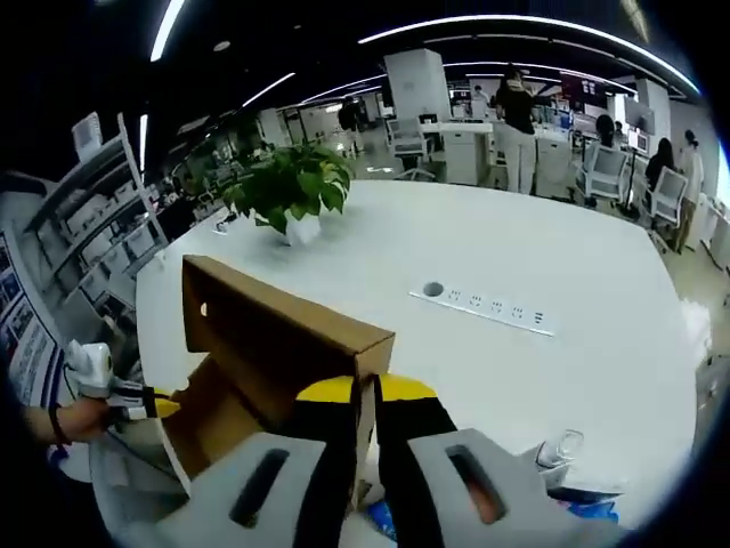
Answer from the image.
How far from the camera would you say point (338, 129) is, in m?
Point (338, 129) has a depth from the camera of 5.34 metres.
i need the depth for point (193, 231)
Measure in m.
From where the picture was taken, point (193, 231) is about 1.32 metres away.
When you look at this picture and think about how far things are from the camera, which would you say is nearer, point (394, 81) or point (420, 192)?
Of point (394, 81) and point (420, 192), the one in front from the camera's view is point (420, 192).
